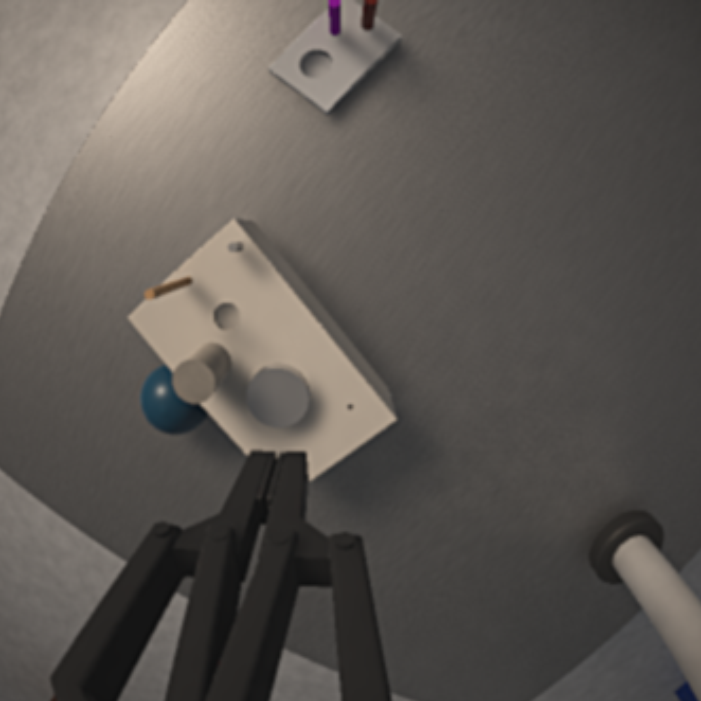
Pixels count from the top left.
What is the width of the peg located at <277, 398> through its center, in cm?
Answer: 4cm.
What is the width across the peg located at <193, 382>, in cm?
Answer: 3cm.
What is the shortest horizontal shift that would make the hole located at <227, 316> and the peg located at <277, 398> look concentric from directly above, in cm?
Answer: 6cm.
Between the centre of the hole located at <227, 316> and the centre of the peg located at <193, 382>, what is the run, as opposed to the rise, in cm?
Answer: 3cm.
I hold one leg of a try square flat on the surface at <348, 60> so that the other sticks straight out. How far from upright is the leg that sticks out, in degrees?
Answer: 0 deg.
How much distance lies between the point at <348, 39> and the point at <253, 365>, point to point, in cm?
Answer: 25cm.
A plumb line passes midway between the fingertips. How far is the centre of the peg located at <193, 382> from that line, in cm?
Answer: 7cm.
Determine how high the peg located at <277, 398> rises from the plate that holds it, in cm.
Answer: 1cm.
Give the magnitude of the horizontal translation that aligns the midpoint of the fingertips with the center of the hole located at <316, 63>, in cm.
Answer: 20cm.
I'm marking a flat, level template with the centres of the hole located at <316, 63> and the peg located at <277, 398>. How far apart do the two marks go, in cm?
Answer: 24cm.
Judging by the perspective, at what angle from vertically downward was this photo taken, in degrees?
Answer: 14 deg.
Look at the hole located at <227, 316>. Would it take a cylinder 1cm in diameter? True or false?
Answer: True.
